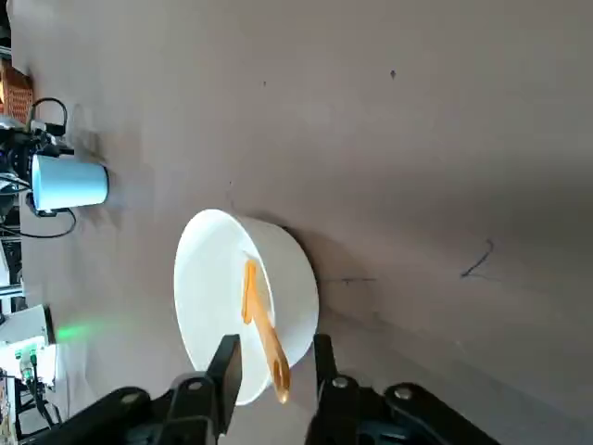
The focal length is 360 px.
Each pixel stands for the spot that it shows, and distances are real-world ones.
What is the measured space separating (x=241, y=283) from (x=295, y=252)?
0.247 feet

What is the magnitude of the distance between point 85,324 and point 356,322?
654mm

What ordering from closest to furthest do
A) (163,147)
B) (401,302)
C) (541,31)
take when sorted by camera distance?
1. (541,31)
2. (401,302)
3. (163,147)

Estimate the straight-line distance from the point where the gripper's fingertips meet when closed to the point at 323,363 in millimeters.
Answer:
40

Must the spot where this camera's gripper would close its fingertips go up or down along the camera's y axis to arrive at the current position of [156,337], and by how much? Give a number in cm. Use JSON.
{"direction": "down", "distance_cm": 7.9}

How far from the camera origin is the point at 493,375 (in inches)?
5.88

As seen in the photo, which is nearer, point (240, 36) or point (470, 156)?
point (470, 156)

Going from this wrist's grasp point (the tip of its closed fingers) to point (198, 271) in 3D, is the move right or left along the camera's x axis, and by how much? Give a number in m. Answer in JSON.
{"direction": "left", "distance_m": 0.067}

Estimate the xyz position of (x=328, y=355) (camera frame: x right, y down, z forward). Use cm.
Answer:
(1.1, 4.7, 12.7)

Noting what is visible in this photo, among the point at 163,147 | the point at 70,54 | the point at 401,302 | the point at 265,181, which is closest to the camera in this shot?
the point at 401,302

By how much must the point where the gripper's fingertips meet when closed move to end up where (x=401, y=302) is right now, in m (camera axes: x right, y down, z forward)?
(0.061, -0.015, 0.024)

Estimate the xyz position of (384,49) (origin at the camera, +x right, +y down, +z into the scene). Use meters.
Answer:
(0.043, -0.087, 0.179)

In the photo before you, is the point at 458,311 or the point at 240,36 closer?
the point at 458,311

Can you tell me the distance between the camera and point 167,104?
1.189 feet

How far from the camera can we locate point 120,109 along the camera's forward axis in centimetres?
46.4

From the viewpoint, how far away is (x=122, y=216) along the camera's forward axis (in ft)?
1.59

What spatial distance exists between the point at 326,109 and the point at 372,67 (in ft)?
0.12

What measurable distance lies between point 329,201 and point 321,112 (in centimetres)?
5.3

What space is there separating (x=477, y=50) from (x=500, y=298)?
10.3cm

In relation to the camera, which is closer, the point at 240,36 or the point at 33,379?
the point at 240,36

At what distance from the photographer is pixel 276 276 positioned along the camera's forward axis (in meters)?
0.20

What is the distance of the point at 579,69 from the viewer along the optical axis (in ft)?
0.40

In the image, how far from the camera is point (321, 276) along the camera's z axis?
219mm

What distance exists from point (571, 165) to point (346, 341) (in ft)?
0.45

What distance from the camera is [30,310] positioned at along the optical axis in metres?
0.95

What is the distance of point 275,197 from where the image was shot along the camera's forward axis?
9.71 inches

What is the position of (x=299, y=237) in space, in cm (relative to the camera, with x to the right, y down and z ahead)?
(0.1, 0.9, 23.2)
